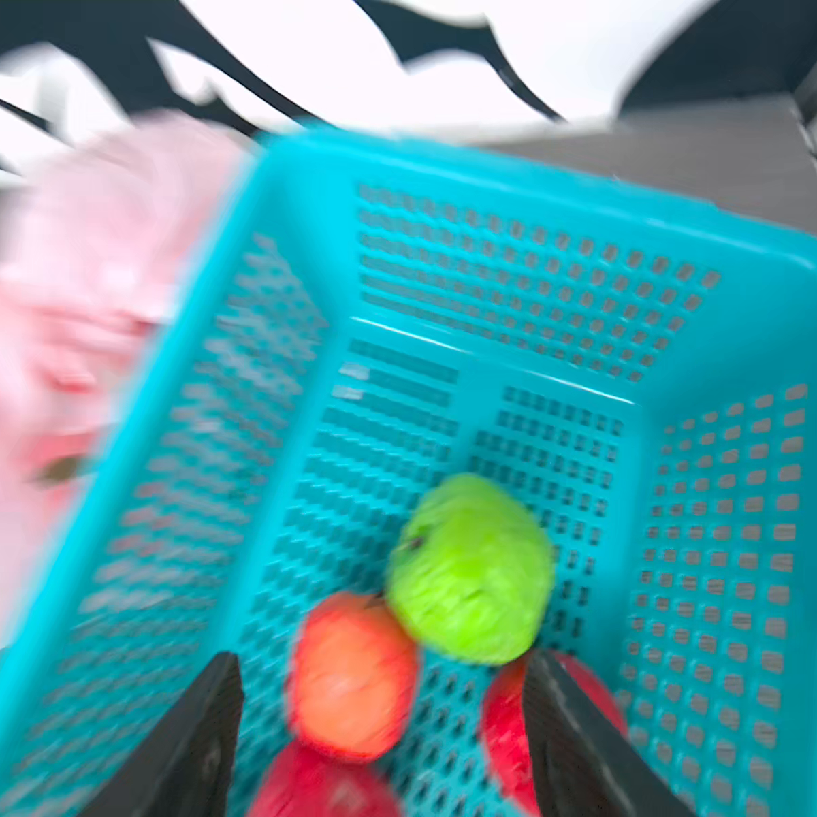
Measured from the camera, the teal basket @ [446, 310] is 28 centimeters away.
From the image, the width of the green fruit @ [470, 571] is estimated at 7 centimeters.
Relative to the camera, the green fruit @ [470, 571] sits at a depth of 19 centimeters.
